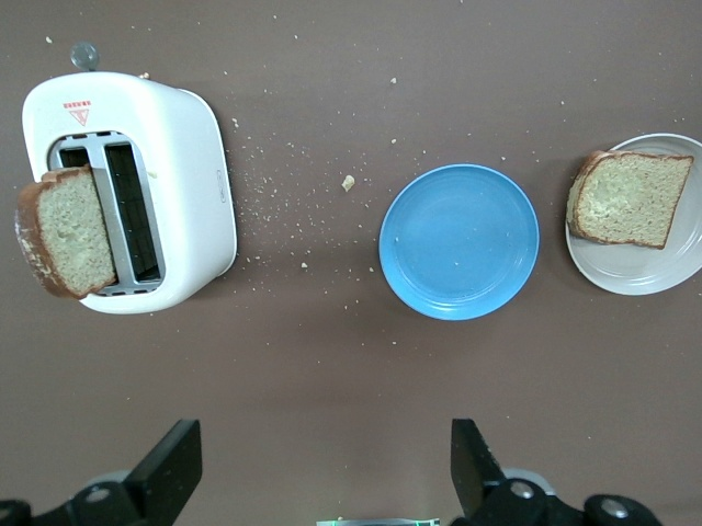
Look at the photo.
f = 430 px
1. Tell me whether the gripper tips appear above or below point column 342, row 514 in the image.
above
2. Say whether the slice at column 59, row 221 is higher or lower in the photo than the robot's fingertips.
higher
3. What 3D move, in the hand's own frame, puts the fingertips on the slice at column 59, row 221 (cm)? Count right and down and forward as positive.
(-23.0, -8.4, 18.5)
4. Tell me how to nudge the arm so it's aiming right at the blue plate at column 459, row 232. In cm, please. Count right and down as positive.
(14.2, -7.3)
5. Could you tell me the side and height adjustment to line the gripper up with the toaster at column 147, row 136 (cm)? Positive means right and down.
(-17.1, -15.8)
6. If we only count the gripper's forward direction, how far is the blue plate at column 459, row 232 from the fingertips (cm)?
38.4
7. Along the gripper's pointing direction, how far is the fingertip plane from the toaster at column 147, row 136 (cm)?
21.9
